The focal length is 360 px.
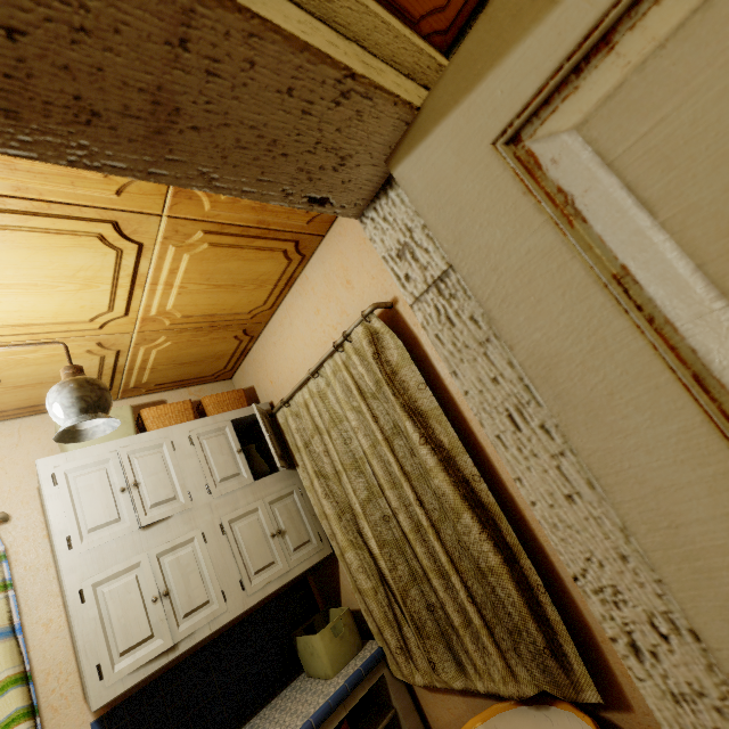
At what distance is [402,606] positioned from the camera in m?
1.81

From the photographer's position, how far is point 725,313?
372 millimetres

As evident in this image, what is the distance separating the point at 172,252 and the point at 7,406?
4.68 ft

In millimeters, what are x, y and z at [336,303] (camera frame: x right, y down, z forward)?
(-158, -344, 2061)

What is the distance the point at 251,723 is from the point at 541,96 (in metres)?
2.88

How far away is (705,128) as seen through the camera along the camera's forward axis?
0.36 meters

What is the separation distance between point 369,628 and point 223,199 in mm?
2551

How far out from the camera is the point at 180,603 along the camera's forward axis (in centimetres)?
180

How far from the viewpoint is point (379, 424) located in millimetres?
1808

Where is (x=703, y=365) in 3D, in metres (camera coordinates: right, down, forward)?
(0.37, 0.00, 0.40)

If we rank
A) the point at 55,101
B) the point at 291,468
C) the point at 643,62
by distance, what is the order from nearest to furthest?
the point at 55,101
the point at 643,62
the point at 291,468

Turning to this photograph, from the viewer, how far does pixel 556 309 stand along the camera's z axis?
0.48 metres

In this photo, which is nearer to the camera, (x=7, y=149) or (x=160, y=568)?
(x=7, y=149)

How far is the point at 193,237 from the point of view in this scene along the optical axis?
5.32ft

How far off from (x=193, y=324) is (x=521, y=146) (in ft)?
6.89

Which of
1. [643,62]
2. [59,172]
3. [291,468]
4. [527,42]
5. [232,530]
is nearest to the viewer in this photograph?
[643,62]

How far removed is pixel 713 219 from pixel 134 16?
1.93 ft

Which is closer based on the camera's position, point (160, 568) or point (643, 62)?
point (643, 62)

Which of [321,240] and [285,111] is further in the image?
[321,240]

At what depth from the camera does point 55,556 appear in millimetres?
1823

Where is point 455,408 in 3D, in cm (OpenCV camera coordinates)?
(40, 19, 162)

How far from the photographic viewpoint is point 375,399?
1.84m

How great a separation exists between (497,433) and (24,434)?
2.77 meters
